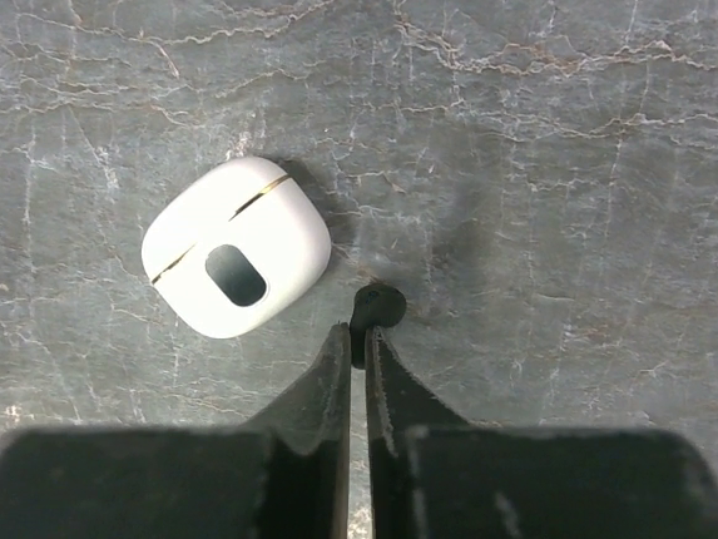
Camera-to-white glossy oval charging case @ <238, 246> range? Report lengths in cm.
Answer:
13.6
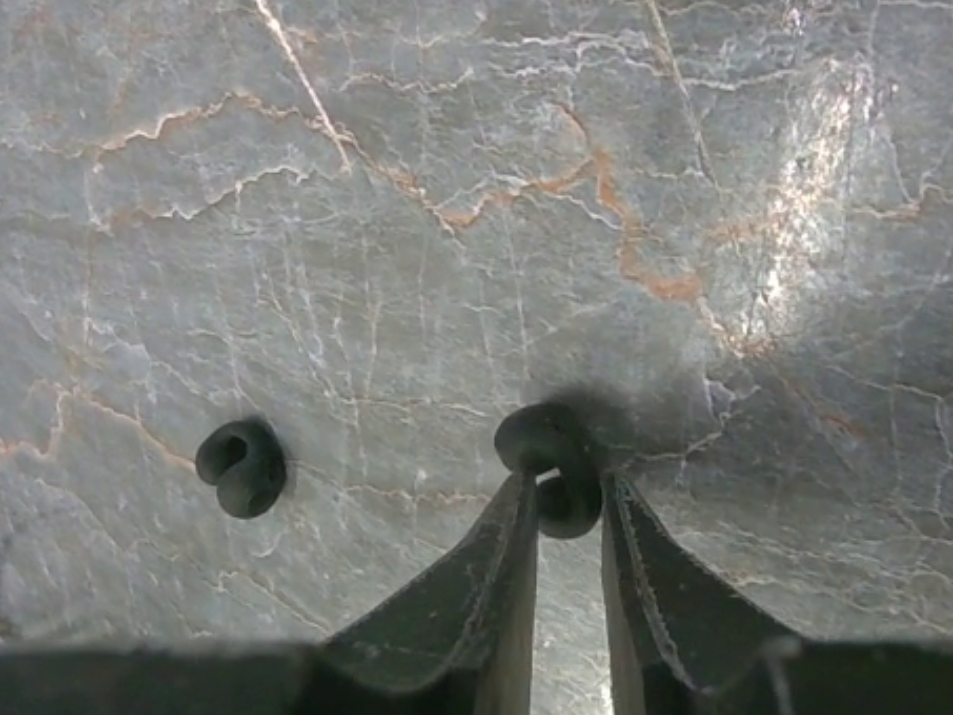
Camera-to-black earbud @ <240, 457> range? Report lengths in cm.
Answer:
22.1
